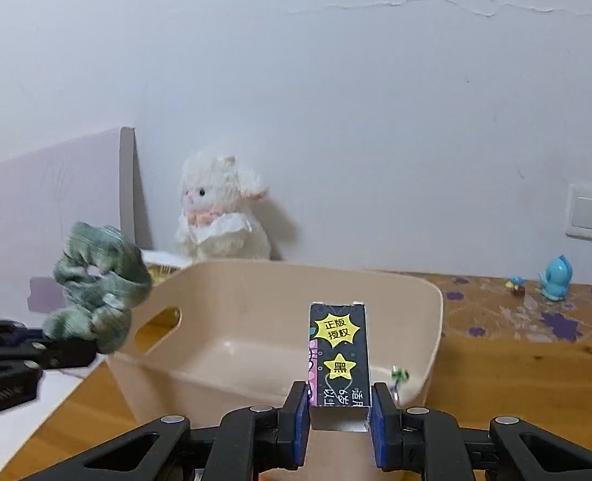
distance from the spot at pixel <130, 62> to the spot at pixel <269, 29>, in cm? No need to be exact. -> 29 centimeters
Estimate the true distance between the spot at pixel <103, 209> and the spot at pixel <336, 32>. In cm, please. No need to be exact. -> 54 centimeters
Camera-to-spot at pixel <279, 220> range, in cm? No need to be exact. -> 74 centimeters
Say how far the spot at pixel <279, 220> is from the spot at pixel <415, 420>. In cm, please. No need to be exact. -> 65 centimeters
